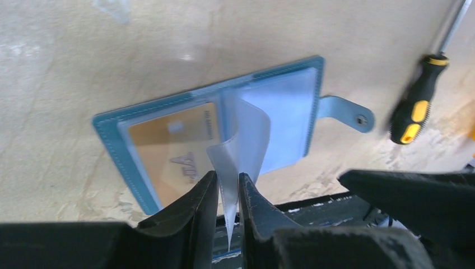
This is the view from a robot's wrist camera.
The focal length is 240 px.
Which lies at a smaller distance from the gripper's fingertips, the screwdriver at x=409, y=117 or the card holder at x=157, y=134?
The card holder
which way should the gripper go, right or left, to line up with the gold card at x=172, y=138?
Left
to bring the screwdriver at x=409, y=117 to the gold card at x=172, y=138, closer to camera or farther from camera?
Closer
